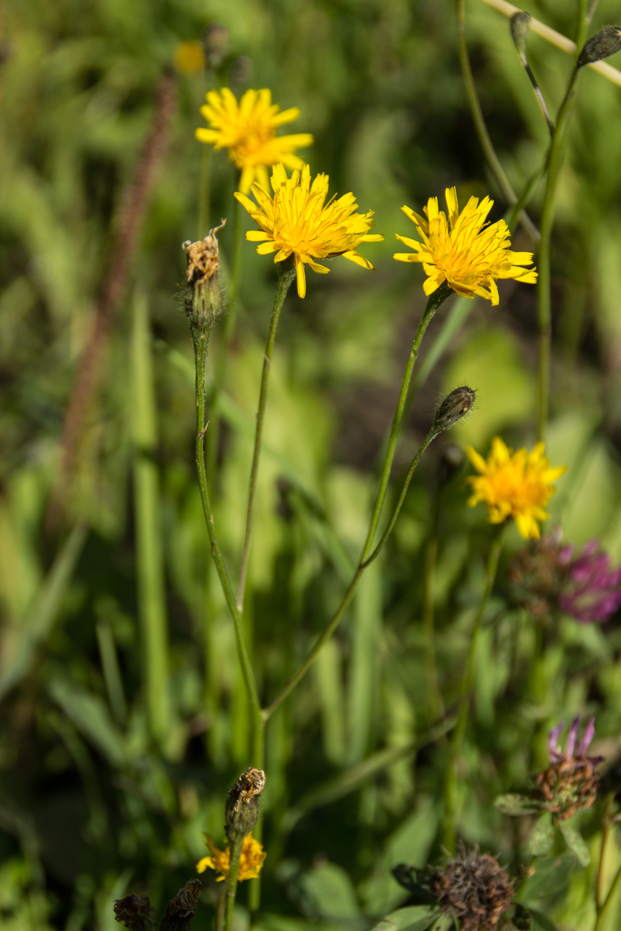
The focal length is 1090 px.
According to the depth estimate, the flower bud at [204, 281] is 17.4 centimetres from the camera.
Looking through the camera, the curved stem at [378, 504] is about 18.2 centimetres away.
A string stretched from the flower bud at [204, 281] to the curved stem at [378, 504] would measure 4.6 centimetres.
